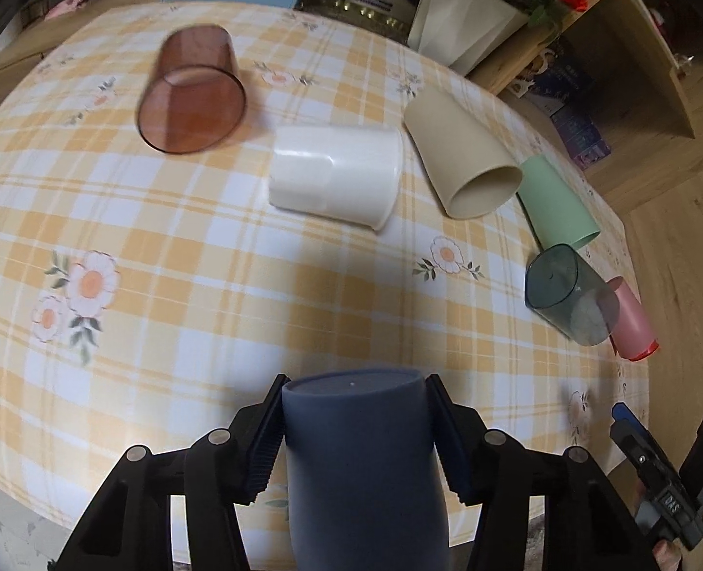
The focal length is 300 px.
Of the surface at <189, 430> and the light green cup at <557, 204>, the one in front from the camera's view is the surface at <189, 430>.
In camera coordinates, the white cup at <335, 175> has a depth of 14.4 centimetres.
The z-distance from the camera to the brown translucent cup at <192, 90> is 12.3 centimetres.
Comparing the dark blue cup at <364, 485> and the teal translucent cup at <570, 296>, the more distant object is the teal translucent cup.
Of the tabletop at <189, 272> and the beige cup at <460, 161>, the more remote from the camera is the beige cup.
